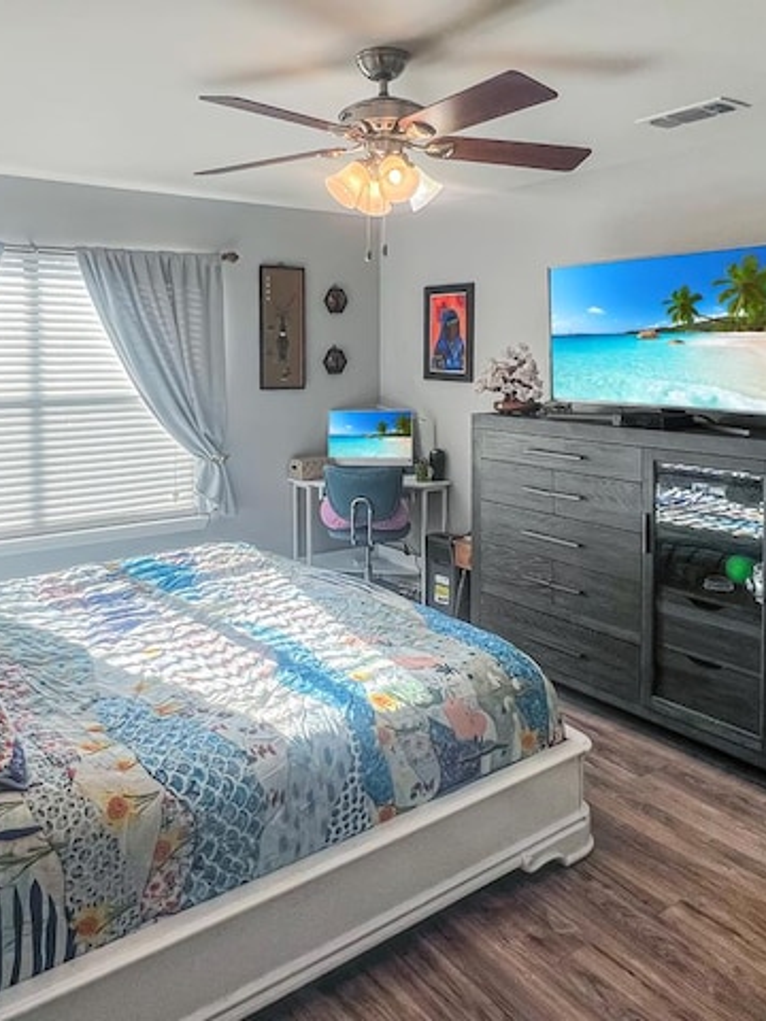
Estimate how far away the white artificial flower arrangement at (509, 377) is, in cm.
421.1
